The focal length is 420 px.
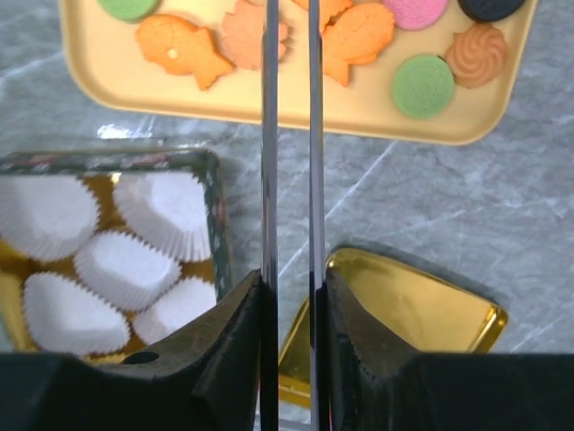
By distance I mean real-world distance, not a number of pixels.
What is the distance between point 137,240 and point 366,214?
0.591 feet

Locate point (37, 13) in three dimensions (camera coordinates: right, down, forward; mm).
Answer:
(-170, -138, 298)

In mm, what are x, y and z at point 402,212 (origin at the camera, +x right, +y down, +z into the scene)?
(95, -3, 341)

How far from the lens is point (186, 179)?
33.2 centimetres

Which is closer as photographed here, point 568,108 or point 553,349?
point 568,108

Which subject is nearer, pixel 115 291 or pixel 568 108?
pixel 568 108

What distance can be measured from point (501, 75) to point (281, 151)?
0.168 metres

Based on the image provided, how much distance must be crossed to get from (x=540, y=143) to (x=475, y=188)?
0.058m

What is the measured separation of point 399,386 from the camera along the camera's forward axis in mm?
38

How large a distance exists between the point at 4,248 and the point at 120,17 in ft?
0.642

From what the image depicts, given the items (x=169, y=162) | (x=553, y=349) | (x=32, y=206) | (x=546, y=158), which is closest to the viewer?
(x=169, y=162)

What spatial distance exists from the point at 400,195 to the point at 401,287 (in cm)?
8.6

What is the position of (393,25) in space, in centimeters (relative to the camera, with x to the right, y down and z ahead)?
(7.3, -12.9, 28.4)

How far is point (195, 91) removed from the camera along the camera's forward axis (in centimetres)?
30.9

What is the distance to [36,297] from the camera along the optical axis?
36.1 centimetres

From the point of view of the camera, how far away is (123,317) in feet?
1.163

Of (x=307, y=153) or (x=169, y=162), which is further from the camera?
(x=307, y=153)

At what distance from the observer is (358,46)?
278mm

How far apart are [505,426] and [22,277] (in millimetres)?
400

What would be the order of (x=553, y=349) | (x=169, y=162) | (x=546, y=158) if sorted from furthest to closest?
(x=553, y=349) > (x=546, y=158) > (x=169, y=162)

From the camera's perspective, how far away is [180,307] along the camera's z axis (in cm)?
35.1

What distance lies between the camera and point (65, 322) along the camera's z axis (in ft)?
1.248

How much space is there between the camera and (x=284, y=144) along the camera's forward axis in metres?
0.324
